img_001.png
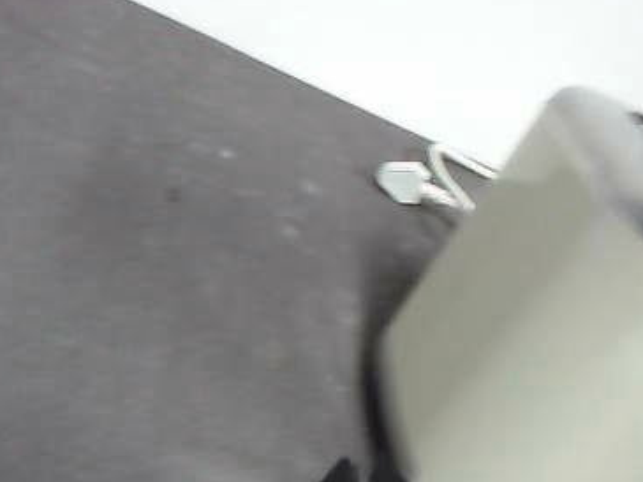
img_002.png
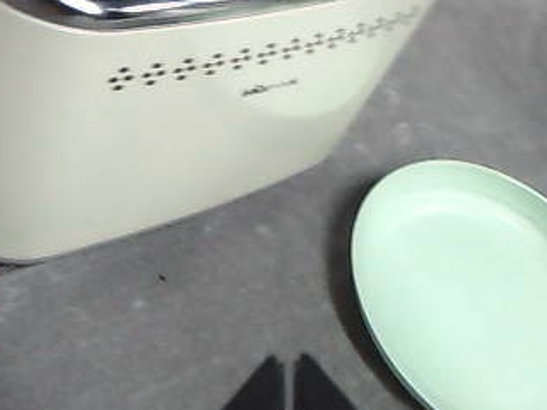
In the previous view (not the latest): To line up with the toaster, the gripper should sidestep right.
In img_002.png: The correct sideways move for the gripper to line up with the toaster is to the left.
